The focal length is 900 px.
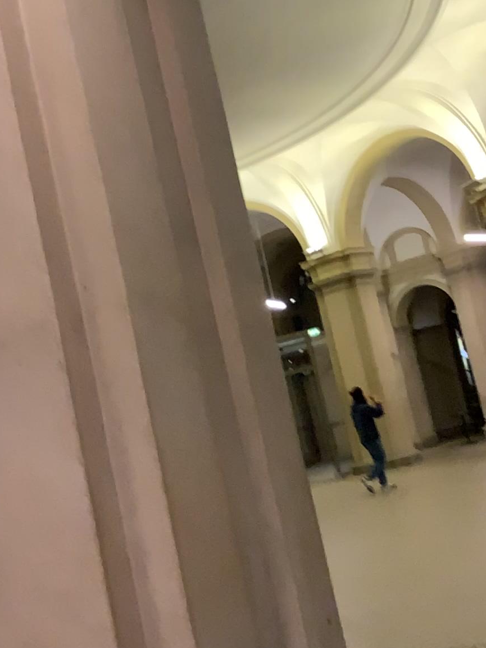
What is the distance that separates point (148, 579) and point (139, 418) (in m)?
0.53

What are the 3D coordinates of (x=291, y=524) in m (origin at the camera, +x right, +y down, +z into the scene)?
(0.23, 0.95, 4.29)

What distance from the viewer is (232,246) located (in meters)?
4.37

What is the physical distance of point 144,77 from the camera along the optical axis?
384 centimetres

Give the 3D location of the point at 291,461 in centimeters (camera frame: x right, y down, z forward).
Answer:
(24, 67, 442)

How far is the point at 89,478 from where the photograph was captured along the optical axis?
3.05 m

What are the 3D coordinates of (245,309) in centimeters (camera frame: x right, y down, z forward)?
(1, -7, 431)

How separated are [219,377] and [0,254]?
46.1 inches

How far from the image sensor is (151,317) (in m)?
3.29

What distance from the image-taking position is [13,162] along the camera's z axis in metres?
3.17

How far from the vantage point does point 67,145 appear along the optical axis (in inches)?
129

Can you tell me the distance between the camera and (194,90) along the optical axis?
441 cm

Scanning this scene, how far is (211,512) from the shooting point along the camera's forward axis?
134 inches

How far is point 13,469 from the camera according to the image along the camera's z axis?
3.12 metres
